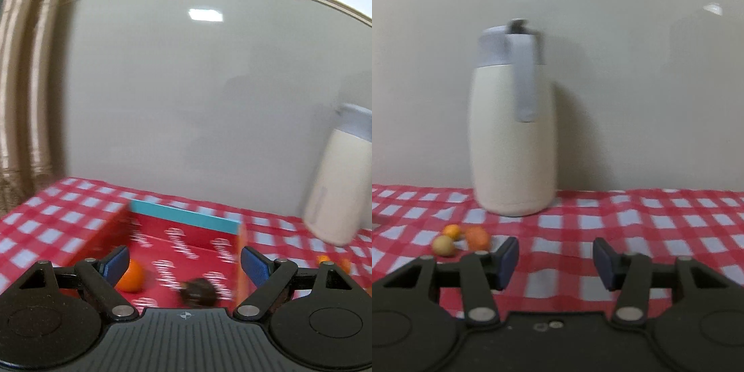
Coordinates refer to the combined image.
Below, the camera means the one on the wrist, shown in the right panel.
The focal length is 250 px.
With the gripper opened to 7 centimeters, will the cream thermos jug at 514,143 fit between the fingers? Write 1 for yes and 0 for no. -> 0
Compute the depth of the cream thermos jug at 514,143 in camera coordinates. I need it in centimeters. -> The depth is 31.9 centimeters.
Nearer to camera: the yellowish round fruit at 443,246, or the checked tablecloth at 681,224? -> The yellowish round fruit is nearer.
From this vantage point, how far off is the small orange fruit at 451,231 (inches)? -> It's about 11.5 inches away.
